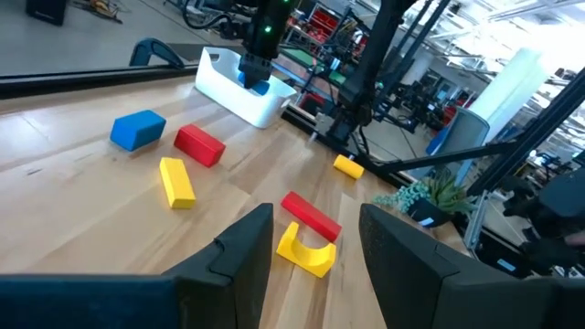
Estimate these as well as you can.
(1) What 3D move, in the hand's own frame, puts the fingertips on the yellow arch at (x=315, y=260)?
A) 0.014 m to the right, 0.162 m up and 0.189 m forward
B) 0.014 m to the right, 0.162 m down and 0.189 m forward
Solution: B)
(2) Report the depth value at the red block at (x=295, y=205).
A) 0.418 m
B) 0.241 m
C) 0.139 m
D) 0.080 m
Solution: A)
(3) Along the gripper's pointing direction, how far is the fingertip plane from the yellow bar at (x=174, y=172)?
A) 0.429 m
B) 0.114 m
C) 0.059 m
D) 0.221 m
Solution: D)
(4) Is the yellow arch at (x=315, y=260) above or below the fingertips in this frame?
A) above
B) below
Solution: B)
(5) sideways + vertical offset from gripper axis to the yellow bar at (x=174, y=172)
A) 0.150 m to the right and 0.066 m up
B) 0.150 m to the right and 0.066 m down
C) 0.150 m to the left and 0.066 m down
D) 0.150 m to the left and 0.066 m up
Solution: C)
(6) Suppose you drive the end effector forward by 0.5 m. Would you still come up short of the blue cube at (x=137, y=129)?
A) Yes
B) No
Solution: B)
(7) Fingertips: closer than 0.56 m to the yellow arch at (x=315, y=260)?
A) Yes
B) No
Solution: A)
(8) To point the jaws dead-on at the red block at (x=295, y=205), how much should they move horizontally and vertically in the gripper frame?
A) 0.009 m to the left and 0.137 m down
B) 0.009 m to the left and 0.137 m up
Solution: A)
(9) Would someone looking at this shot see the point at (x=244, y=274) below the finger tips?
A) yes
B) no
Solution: A)
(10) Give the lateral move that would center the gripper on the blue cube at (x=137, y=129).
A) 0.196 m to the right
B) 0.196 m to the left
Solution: B)
